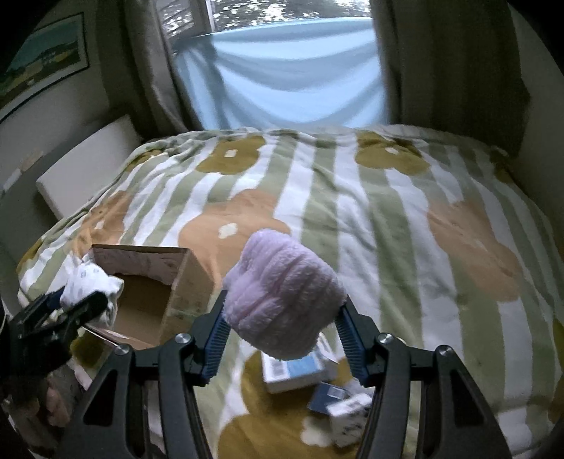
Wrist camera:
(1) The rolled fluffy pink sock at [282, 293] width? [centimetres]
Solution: 5.7 centimeters.
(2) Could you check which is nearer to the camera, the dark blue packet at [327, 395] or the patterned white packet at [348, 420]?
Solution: The patterned white packet.
